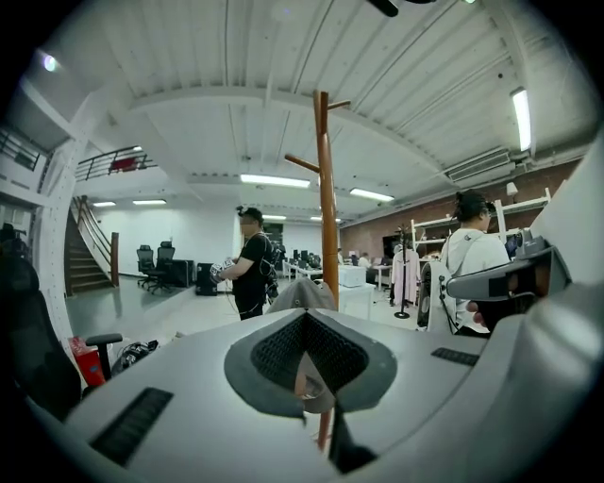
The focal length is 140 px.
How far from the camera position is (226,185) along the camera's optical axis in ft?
9.198

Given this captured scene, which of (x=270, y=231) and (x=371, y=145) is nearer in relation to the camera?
(x=371, y=145)

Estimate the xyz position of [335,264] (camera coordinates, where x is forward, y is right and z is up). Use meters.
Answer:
(0.274, 0.062, -0.048)

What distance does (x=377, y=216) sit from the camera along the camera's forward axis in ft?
14.398

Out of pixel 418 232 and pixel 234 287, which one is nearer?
pixel 234 287

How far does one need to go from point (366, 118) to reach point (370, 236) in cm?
401.8

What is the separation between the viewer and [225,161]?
2.181 m

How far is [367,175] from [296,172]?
1.498 metres

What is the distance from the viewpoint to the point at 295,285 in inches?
8.46

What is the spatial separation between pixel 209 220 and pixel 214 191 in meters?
0.817

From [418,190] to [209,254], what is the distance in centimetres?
583.9

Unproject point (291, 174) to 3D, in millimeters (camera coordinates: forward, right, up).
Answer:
(2772, -265, 1367)

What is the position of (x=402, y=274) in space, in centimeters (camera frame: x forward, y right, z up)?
(227.7, 180.9, -62.5)

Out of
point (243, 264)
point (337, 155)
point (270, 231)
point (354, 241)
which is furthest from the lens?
point (354, 241)

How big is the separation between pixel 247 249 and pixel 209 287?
10.628ft

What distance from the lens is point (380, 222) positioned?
445.8 centimetres

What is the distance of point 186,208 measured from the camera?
10.543 feet

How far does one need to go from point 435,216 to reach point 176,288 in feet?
21.586

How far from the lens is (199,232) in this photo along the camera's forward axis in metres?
3.343

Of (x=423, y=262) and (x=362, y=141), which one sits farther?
(x=423, y=262)

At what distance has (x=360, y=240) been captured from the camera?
502.8 cm

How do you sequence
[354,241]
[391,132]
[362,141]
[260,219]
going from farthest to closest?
[354,241], [362,141], [391,132], [260,219]

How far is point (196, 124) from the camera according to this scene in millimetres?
1276
